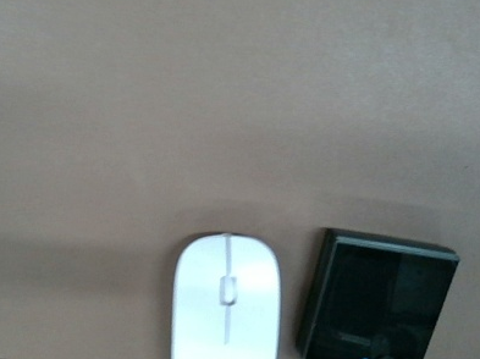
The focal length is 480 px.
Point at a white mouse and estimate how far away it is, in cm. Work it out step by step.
Location: (226, 282)
Opposite edges: (172, 322), (278, 326)
Size in pixels = √((278 − 172)² + (326 − 322)²) = 106 px
Physical size ≈ 5.7 cm
Depth = focal length × physical size / size in pixels = 480 × 5.7 / 106 = 25.8 cm
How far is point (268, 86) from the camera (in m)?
0.244
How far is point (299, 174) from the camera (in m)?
0.257
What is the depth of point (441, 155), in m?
0.257
